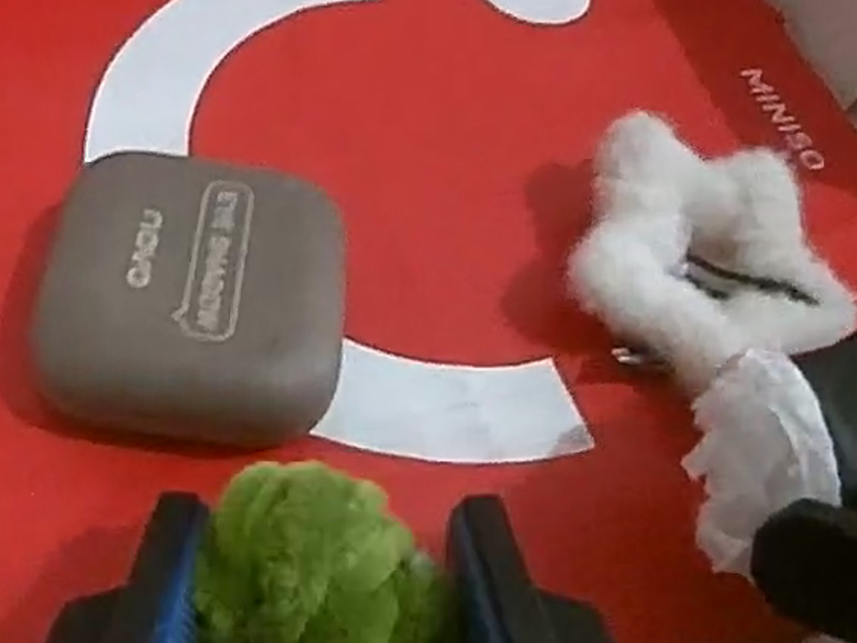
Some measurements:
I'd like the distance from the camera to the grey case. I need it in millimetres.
around 137 mm
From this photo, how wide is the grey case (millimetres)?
around 47 mm
